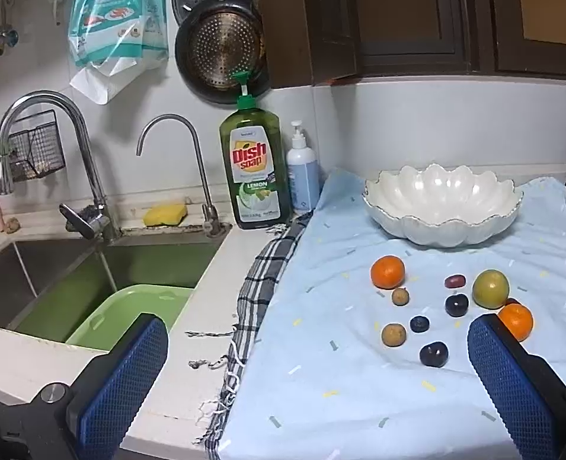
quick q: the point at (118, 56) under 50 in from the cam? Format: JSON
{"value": true}
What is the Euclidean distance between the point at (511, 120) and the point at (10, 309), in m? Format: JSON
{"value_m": 1.411}
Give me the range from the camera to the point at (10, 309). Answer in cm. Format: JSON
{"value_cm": 85.7}
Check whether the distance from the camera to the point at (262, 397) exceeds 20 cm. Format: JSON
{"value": true}
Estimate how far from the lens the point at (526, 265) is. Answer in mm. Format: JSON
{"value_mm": 439}
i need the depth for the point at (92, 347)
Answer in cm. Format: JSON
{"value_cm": 64.3}
